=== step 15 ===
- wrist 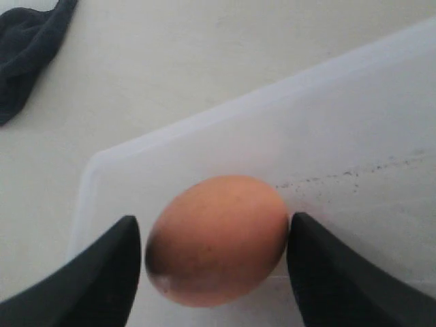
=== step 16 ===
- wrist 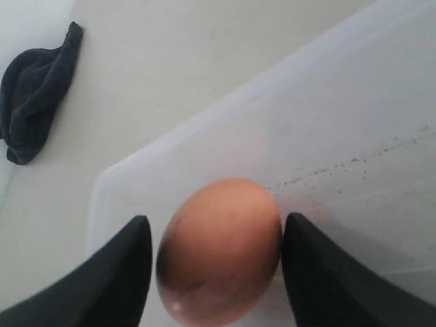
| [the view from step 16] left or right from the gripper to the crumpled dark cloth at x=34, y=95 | Left |
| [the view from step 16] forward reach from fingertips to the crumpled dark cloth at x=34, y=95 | 306 mm |
